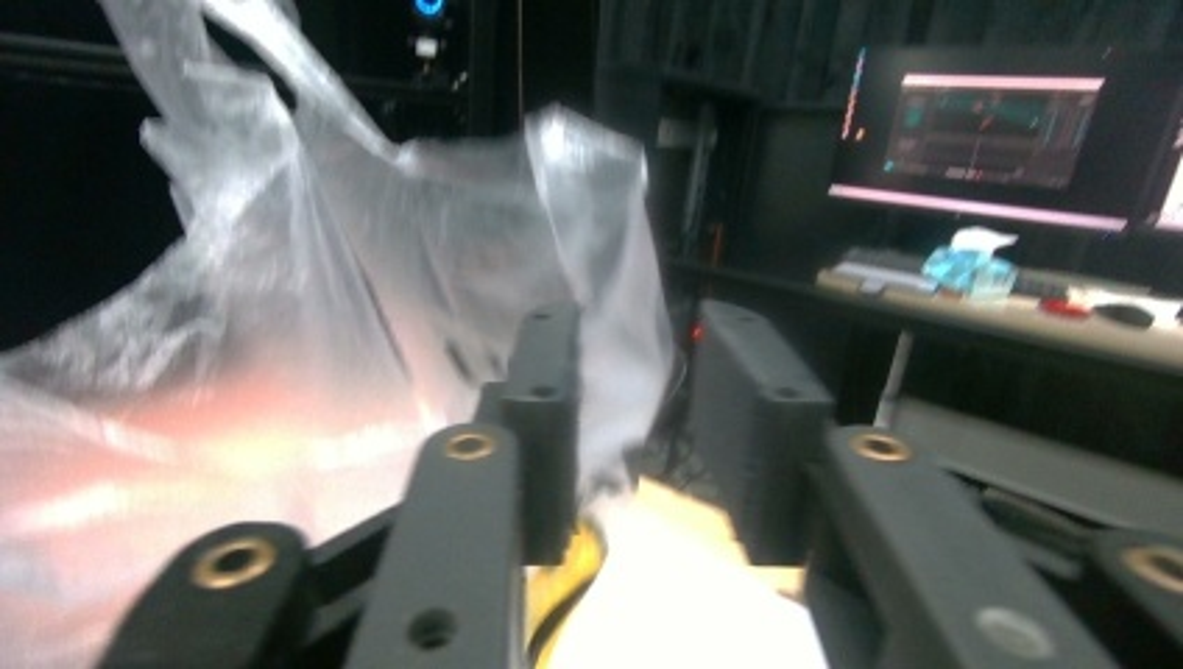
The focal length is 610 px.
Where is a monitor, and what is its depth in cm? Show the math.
Location: (1025, 135)
Opposite edges: (1000, 216), (1013, 52)
Span in the image = √((1013 − 1000)² + (216 − 52)²) = 165 px
True span ≈ 33.9 cm
Distance from the camera = focal length × true span ÷ span in the image = 610 × 33.9 ÷ 165 = 125.3 cm
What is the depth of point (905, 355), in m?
1.52
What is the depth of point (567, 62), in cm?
151.9
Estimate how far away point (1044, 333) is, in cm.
95.2
